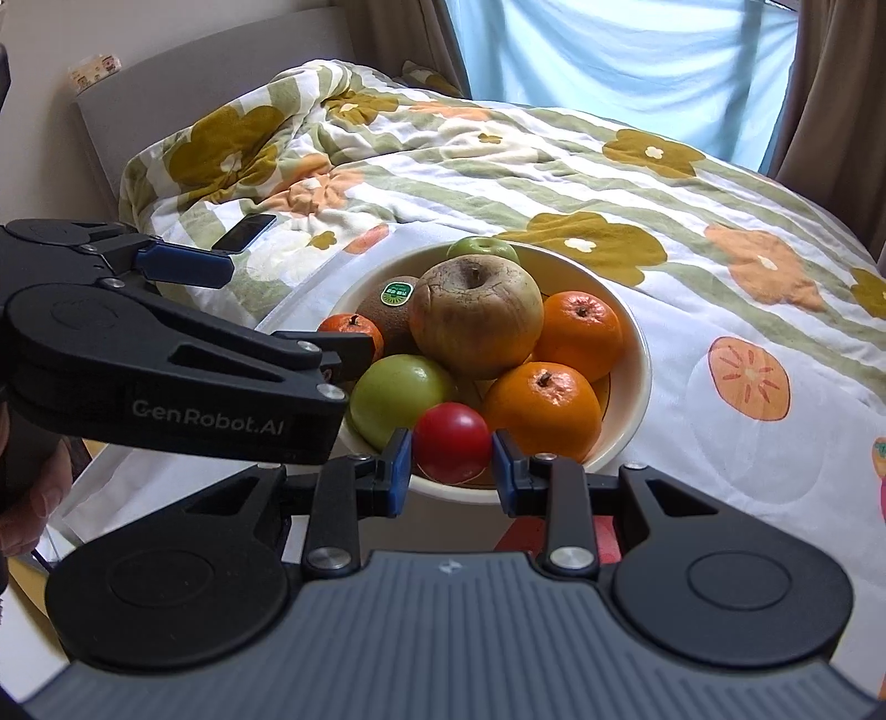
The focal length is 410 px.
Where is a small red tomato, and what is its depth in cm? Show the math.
Location: (450, 438)
Edges: (452, 402), (452, 484)
Size in pixels = 484 − 402 = 82 px
True size ≈ 3.1 cm
Distance from the camera = focal length × true size ÷ size in pixels = 410 × 3.1 ÷ 82 = 15.5 cm
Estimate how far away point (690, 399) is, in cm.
24.5
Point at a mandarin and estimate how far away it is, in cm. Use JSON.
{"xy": [549, 409], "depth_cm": 18.5}
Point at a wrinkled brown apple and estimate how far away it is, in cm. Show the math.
Location: (475, 308)
Edges: (408, 317), (542, 317)
Size in pixels = 542 − 408 = 134 px
True size ≈ 7.1 cm
Distance from the camera = focal length × true size ÷ size in pixels = 410 × 7.1 ÷ 134 = 21.7 cm
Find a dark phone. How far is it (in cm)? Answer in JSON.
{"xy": [235, 241], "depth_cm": 70.8}
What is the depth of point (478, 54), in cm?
134.3
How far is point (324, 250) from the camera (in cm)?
68.3
